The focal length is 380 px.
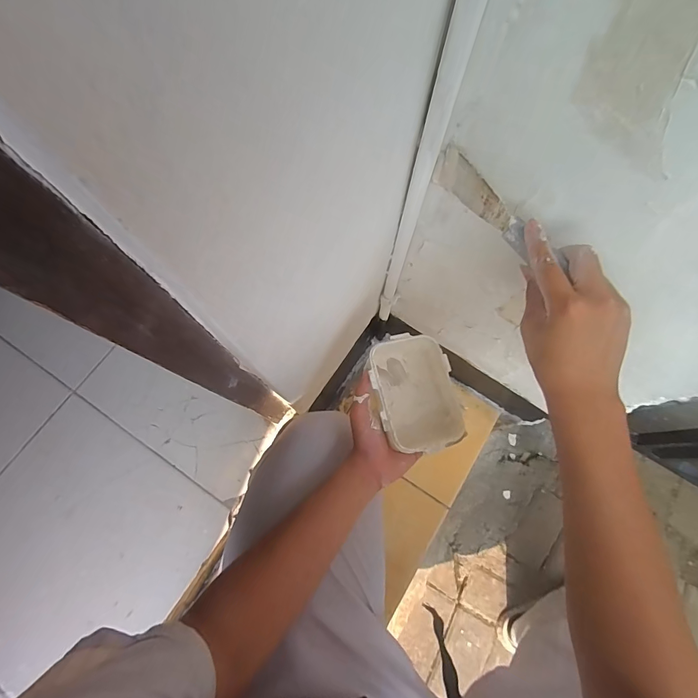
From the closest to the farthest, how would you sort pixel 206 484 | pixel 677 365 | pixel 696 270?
pixel 696 270 < pixel 677 365 < pixel 206 484

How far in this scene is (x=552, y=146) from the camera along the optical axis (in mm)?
308

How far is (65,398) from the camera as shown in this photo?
722 mm

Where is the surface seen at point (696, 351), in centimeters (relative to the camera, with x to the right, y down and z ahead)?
(36.4, 0.3, 39.5)

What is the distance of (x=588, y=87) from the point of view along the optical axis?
25.8cm

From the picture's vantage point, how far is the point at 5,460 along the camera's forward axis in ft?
2.243

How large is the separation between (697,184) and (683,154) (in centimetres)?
2.7

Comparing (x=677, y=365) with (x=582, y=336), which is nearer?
(x=582, y=336)

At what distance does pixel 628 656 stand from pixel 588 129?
397 mm

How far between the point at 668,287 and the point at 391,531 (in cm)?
65.9

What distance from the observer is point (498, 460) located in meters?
1.089

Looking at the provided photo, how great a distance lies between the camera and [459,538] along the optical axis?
1.044 meters

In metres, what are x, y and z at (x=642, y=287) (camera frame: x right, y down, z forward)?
(0.282, -0.059, 0.362)

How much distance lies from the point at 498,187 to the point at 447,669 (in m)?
0.617

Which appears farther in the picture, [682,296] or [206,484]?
[206,484]

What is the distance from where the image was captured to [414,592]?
39.40 inches

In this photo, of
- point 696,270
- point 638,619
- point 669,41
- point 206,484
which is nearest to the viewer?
point 669,41

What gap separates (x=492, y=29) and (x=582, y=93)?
7.7cm

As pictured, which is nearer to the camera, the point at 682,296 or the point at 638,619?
the point at 638,619

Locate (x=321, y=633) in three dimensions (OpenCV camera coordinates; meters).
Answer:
(-0.031, 0.317, 0.421)

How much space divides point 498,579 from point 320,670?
0.773 meters

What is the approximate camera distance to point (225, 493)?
0.682 metres

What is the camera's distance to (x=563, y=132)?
11.59 inches
